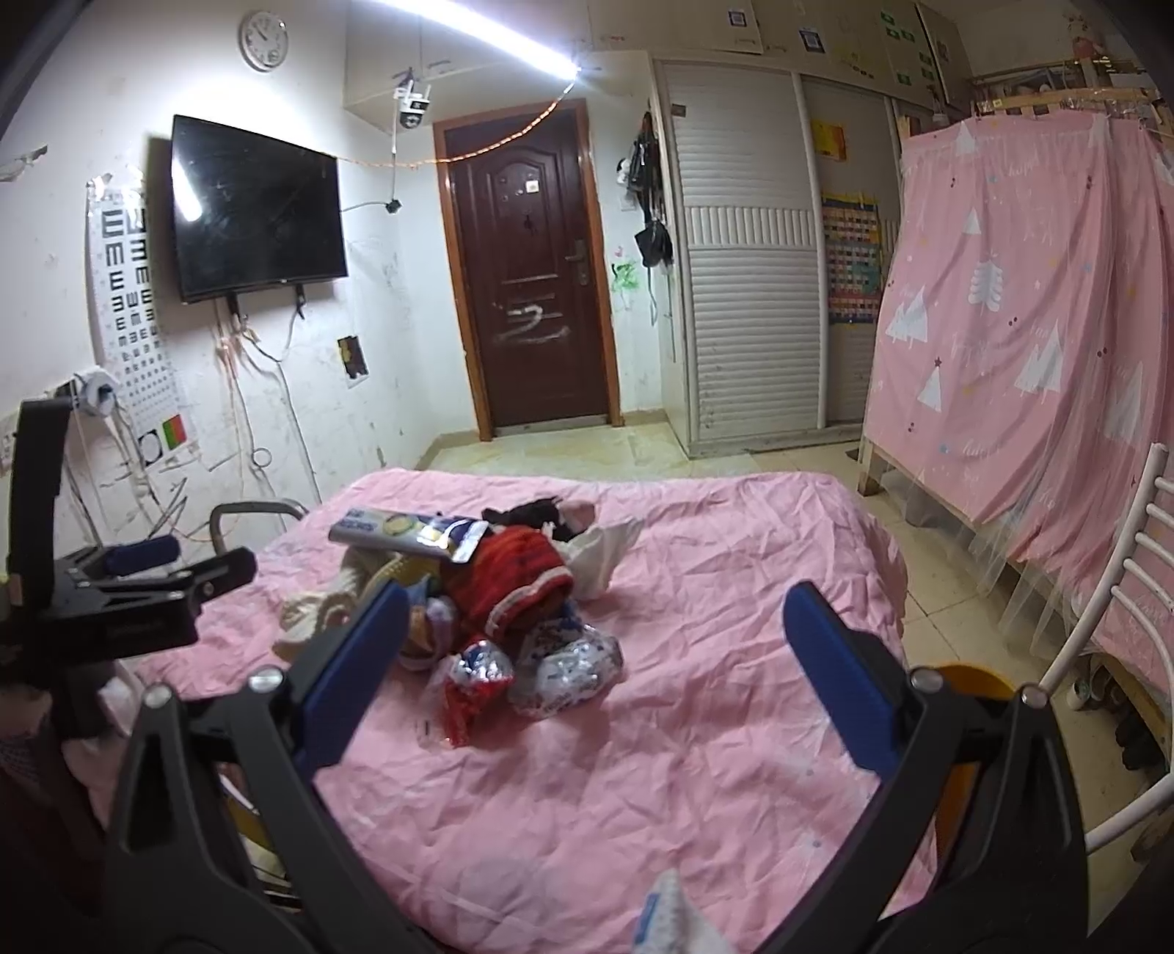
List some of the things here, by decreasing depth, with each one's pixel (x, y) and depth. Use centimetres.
- red knitted hat: [511, 571]; 26.2 cm
- clear plastic bag: [562, 663]; 23.2 cm
- red plastic snack bag: [463, 685]; 20.8 cm

